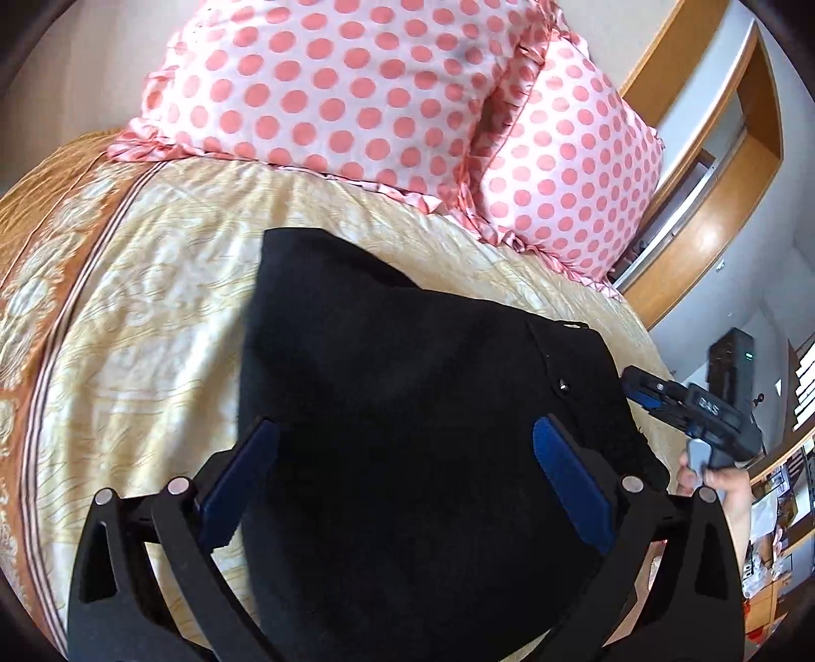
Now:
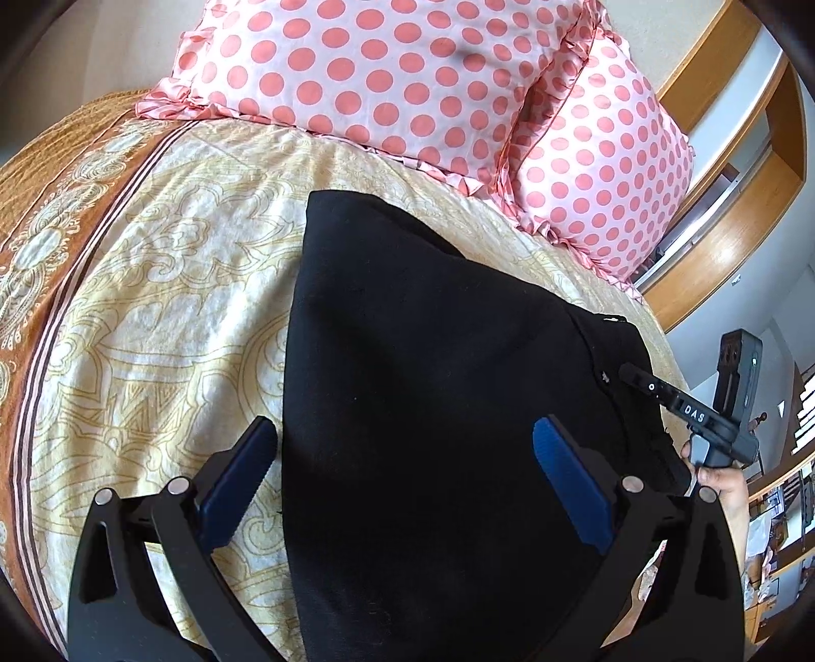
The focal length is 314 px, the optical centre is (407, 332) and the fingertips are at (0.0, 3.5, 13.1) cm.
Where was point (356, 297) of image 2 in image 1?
[301, 331]
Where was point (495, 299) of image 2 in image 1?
[435, 319]
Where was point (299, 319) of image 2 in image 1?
[249, 355]
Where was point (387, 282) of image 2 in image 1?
[325, 315]
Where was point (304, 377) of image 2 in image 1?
[254, 407]
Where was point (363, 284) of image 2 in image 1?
[306, 319]
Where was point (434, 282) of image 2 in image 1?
[375, 311]
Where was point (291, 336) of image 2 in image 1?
[243, 372]
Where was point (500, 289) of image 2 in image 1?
[443, 310]
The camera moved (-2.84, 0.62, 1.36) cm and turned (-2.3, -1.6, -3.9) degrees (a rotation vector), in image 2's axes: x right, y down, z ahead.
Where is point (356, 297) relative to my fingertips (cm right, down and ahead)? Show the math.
In image 1: (301, 331)
Lens distortion: too large to triangulate
Depth by eye ~ 14.4 cm
Right of the camera = (x - centre x) * depth / focal length = (356 - 407) * 14.4 / 314 = -2.3 cm
Down from the camera = (y - centre y) * depth / focal length = (297 - 332) * 14.4 / 314 = -1.6 cm
From the fingertips = (right, down, depth) - fingertips = (-2.3, -1.6, 14.4) - (0.0, 3.5, 13.1) = (-2.3, -5.1, 1.3) cm
Is that point where the fingertips would close? no
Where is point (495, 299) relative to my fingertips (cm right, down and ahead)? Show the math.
In image 1: (435, 319)
Lens distortion: small
Corrected for the turn = (435, 319) rotated by (2.3, 1.6, 3.9) degrees = (445, 309)
Parallax in x = 445 - 495 = -50 px
Pixels from centre = 445 - 407 = 38 px
Depth = (focal length * move right - pixels from centre * move ahead) / parallax = (314 * (-2.84) - 38 * 1.36) / (-50) = (-891.76 - 51.68) / (-50) = -943.44 / (-50) = 18.9 cm
Right of the camera ~ 5.5 cm
Down from the camera ~ -2.1 cm
From the fingertips = (right, down, depth) - fingertips = (5.5, -2.1, 18.9) - (0.0, 3.5, 13.1) = (5.5, -5.6, 5.8) cm
Is that point where the fingertips would close? no
